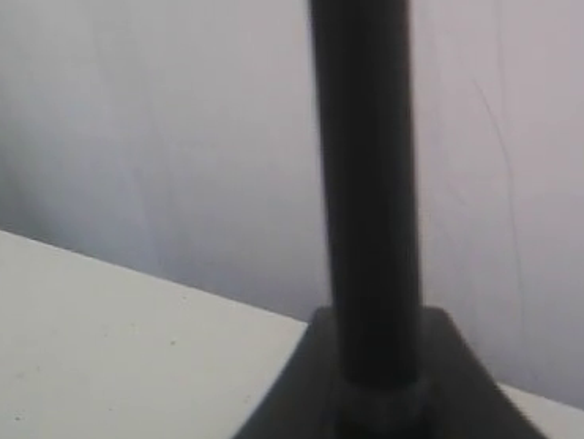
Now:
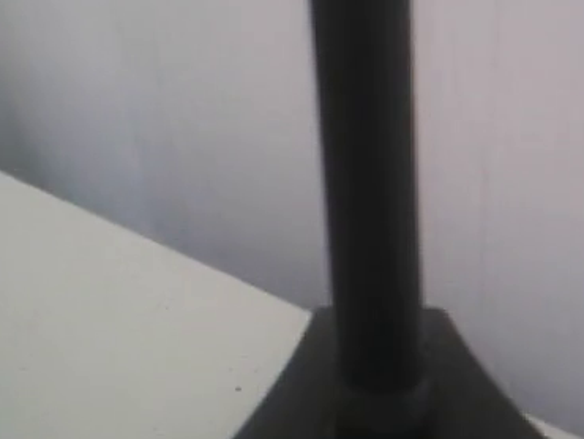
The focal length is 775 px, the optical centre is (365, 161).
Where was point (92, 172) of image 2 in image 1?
[94, 226]
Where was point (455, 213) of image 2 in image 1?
[475, 208]
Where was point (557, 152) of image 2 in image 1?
[579, 119]
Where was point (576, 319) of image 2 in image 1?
out of view
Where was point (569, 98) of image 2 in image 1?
out of view
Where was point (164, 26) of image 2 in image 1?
[152, 53]
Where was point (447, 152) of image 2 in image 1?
[459, 140]
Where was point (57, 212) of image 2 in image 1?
[53, 258]
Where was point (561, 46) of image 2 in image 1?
out of view
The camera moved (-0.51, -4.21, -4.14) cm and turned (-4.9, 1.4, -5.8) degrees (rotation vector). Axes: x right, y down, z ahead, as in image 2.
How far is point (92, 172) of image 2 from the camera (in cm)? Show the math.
Same point in image 1: (94, 226)
Lens distortion: small
With the camera's turn undone = (94, 226) rotated by (4.9, -1.4, 5.8) degrees = (71, 131)
Disparity in y = 131 − 172 = -41 px
Pixels from centre = 131 − 161 = -30 px
Depth = (focal length × move down − pixels from centre × move ahead) ÷ disparity = (775 × (-4.21) − (-30) × (-4.14)) ÷ (-41) = (-3262.75 − 124.2) ÷ (-41) = -3386.95 ÷ (-41) = 82.6 cm
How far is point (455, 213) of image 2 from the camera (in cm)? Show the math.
Same point in image 1: (475, 208)
Lens distortion: small
With the camera's turn undone = (475, 208) rotated by (4.9, -1.4, 5.8) degrees = (454, 152)
Disparity in y = 152 − 213 = -61 px
Pixels from centre = 152 − 161 = -9 px
Depth = (focal length × move down − pixels from centre × move ahead) ÷ disparity = (775 × (-4.21) − (-9) × (-4.14)) ÷ (-61) = (-3262.75 − 37.26) ÷ (-61) = -3300.01 ÷ (-61) = 54.1 cm
